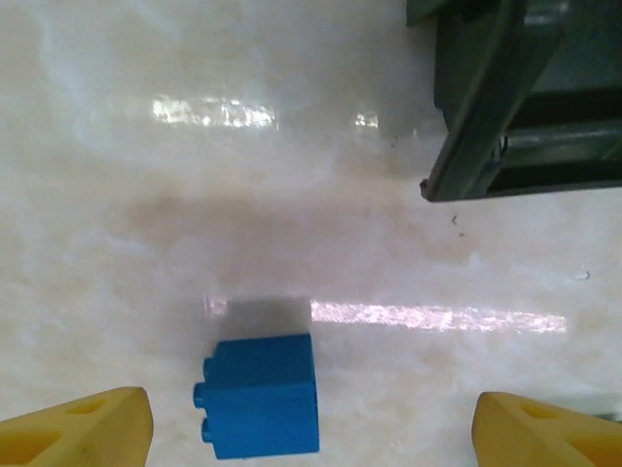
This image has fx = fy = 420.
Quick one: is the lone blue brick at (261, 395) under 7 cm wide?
Yes.
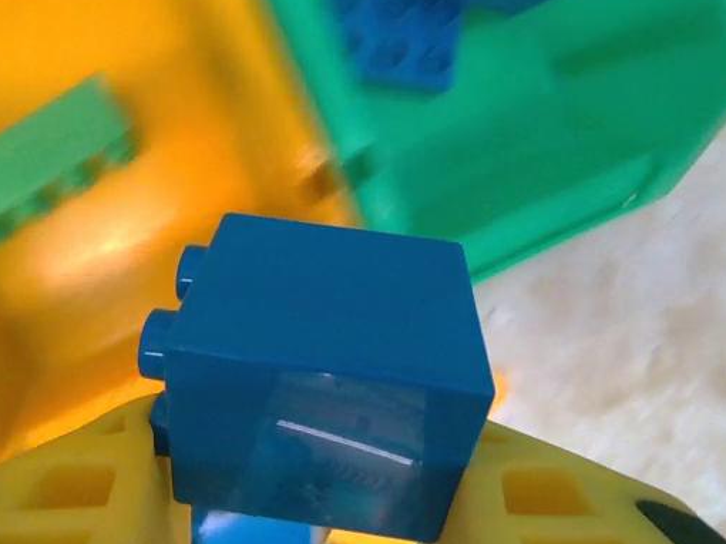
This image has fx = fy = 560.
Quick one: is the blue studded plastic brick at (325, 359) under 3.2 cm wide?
No.
